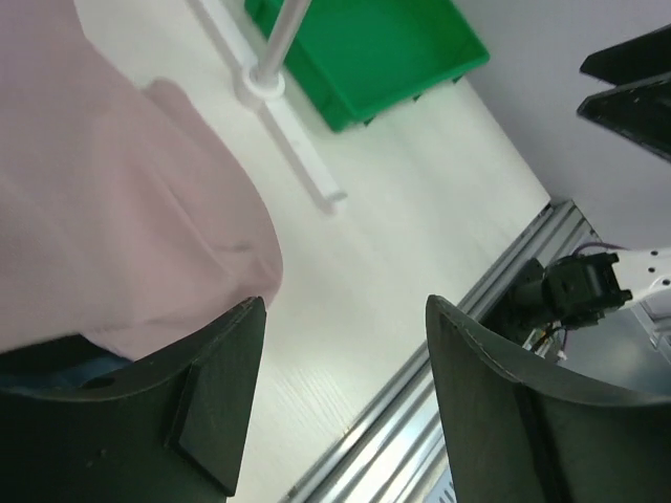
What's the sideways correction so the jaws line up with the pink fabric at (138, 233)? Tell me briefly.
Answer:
Probably 16.4cm to the left.
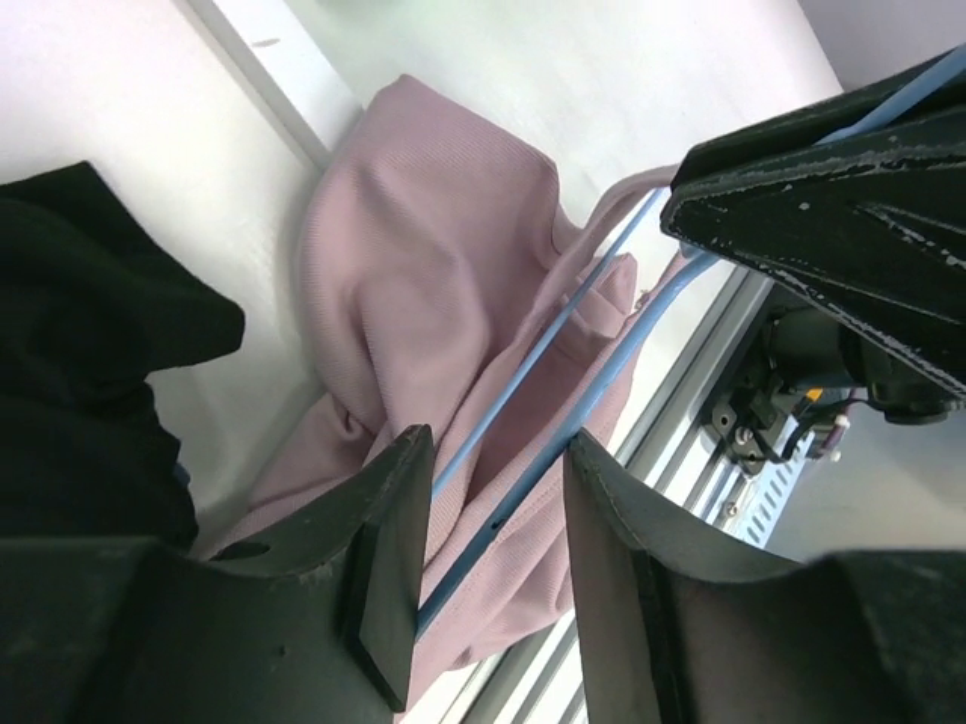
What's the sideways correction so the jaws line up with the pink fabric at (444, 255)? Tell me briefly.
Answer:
Probably 2.3cm to the left.
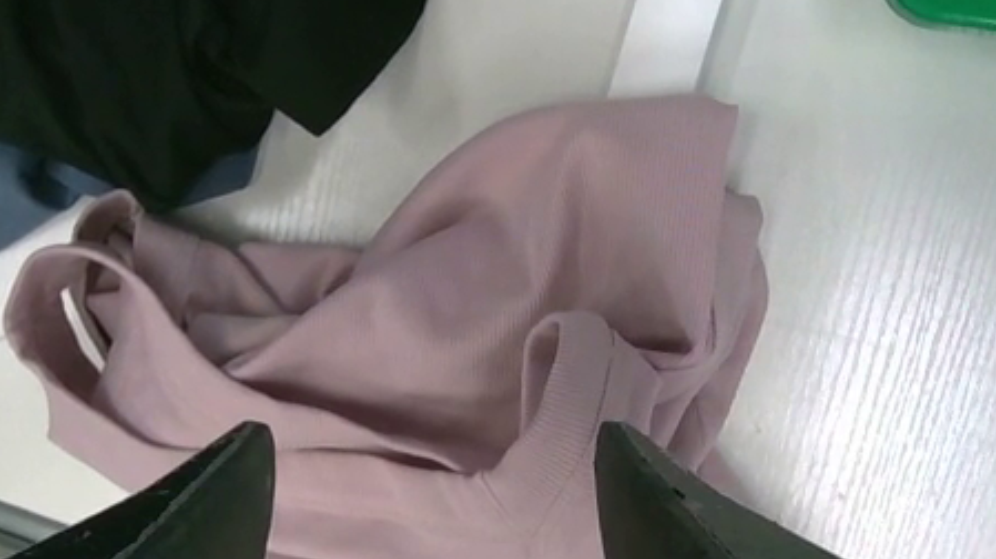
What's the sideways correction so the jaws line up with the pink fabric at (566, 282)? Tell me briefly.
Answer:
Probably 4.2cm to the right.
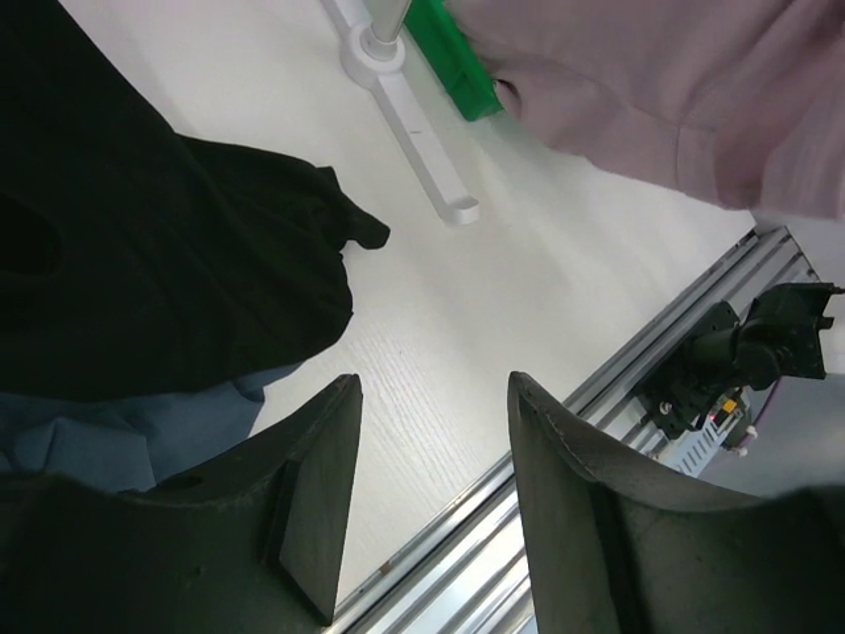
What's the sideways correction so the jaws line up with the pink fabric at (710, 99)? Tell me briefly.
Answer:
Probably 19.7cm to the right.
